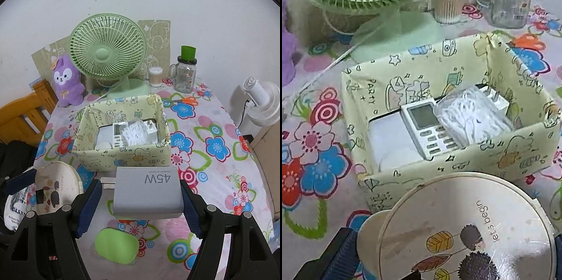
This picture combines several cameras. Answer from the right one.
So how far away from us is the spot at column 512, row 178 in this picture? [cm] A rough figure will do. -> 30 cm
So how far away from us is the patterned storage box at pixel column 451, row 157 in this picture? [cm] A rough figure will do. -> 23 cm
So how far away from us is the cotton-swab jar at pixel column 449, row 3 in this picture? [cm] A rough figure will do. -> 51 cm
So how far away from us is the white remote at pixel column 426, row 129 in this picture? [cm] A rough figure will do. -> 34 cm
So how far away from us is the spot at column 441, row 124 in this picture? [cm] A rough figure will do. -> 32 cm
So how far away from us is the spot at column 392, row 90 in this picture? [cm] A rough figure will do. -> 34 cm
